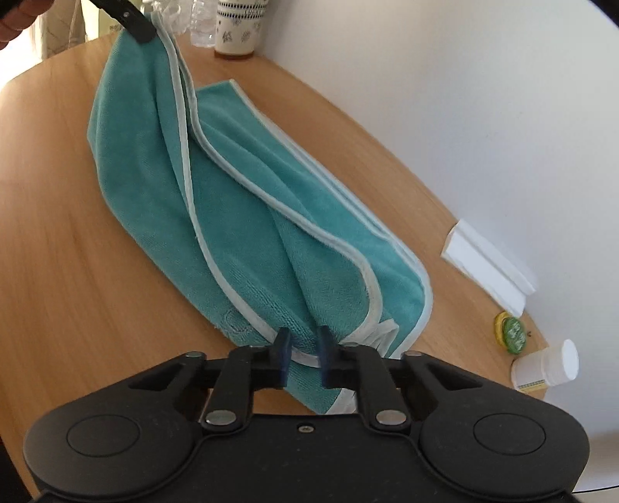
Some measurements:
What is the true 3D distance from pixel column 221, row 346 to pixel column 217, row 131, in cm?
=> Looks like 19.0cm.
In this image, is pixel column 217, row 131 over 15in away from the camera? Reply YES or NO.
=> NO
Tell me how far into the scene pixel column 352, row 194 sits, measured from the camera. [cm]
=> Maybe 24.5cm.
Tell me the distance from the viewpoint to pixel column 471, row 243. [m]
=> I'd estimate 0.248m.
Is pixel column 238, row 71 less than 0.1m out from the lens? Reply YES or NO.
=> NO
